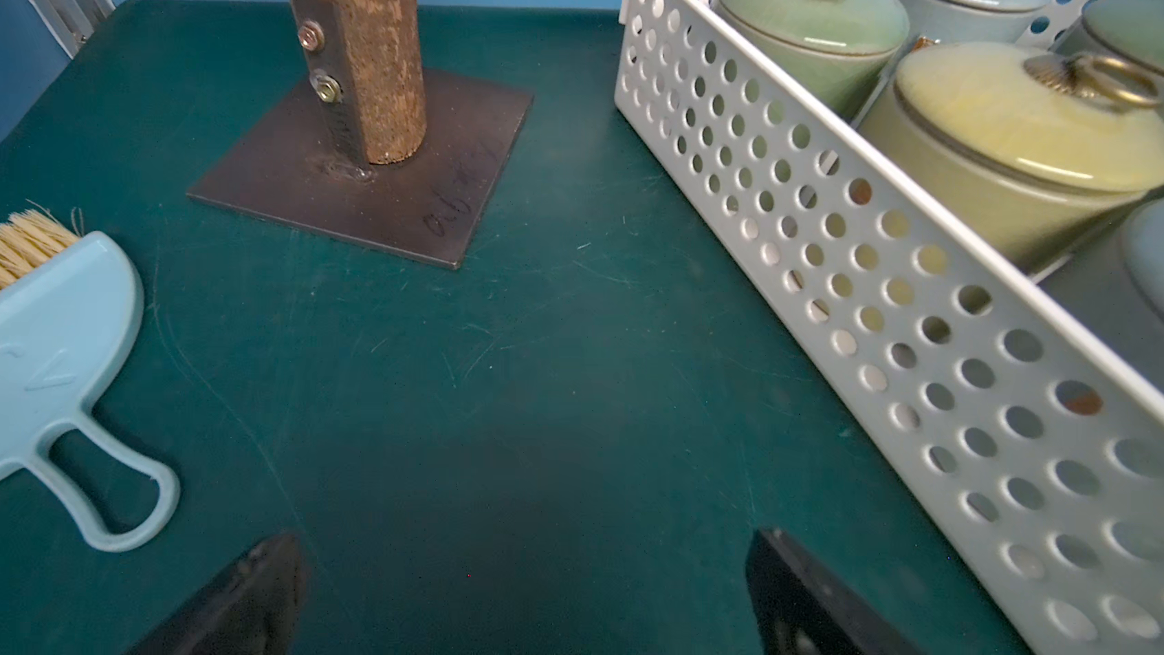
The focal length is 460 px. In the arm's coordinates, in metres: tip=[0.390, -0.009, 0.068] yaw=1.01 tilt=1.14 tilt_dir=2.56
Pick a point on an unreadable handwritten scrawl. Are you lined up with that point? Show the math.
Unreadable handwritten scrawl: at (458, 193)
Spot straight below the gripper: (520, 581)
Error right in the picture ≈ -0.032 m
Error up in the picture ≈ 0.153 m
Picture right, in the arm's axes = (cos(yaw), sin(yaw)) = (cos(1.01), sin(1.01)) = (0.532, 0.847)
Picture up, in the arm's axes = (-sin(yaw), cos(yaw)) = (-0.847, 0.532)
Move = error right · picture right + error up · picture up = -0.032 · (0.532, 0.847) + 0.153 · (-0.847, 0.532) = (-0.147, 0.054) m
Target = tip + move = (0.390, -0.009) + (-0.147, 0.054) = (0.243, 0.045) m
Length of the move = √((-0.147)² + 0.054²) = 0.157 m
Lined up (within 0.02 m)? 0.157 ≥ 0.02, so no
